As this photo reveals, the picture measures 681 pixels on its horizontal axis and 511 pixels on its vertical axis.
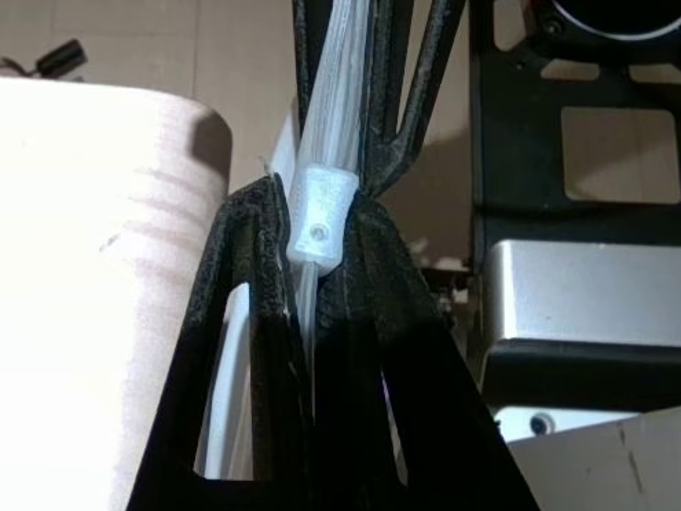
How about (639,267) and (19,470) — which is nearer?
(19,470)

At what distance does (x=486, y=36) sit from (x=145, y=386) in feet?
0.940

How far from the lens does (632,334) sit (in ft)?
1.497

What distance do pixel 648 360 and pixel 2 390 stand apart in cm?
30.1

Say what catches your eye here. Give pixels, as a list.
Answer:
- small white slider [323, 216]

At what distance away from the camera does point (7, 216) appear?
34.2cm

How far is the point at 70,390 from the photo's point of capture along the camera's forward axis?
1.072 ft

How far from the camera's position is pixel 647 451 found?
26.1cm

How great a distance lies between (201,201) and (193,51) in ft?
2.903

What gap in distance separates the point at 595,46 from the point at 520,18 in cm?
4.5

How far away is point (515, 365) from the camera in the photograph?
0.453 metres

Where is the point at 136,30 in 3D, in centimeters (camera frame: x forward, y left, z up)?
(119.6, 27.8, 30.6)

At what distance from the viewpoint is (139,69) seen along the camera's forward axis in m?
1.186

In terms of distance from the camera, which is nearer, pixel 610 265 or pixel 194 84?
pixel 610 265

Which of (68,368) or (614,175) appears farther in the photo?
(614,175)

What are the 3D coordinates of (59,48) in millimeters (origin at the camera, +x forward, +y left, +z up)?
(1163, 375, 277)

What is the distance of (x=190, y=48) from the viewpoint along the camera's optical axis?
120.1 centimetres

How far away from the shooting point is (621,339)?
0.455 m
